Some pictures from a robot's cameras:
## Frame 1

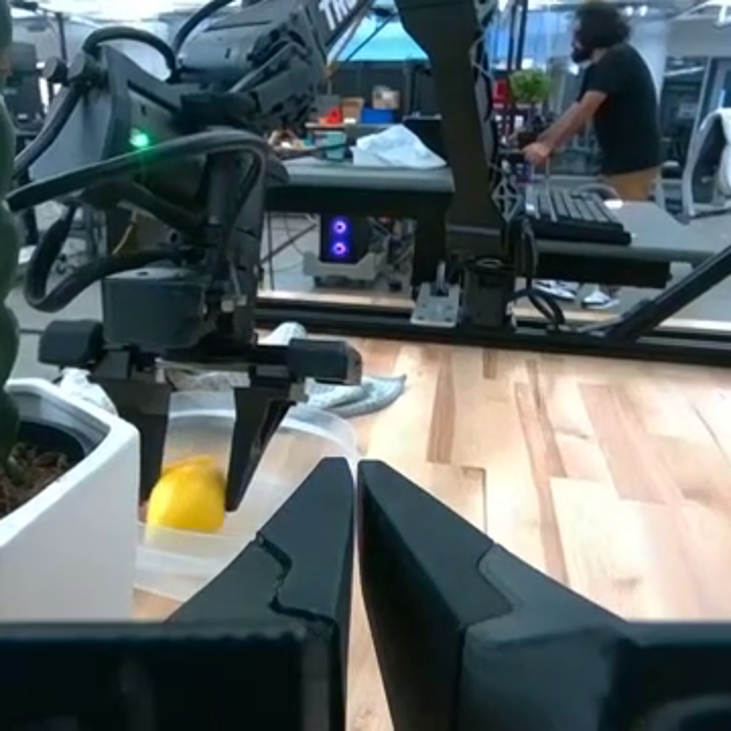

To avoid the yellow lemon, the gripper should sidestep right.
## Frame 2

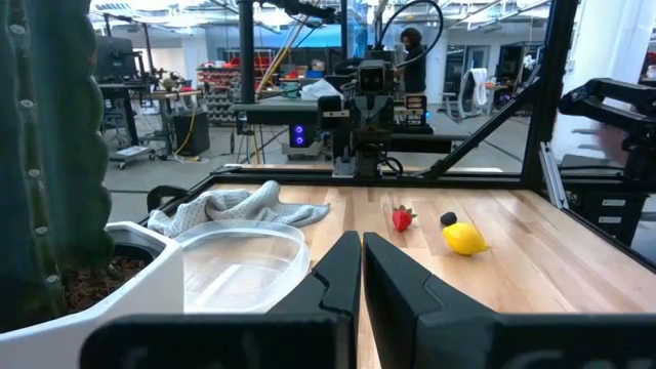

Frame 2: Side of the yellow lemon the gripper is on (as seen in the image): left
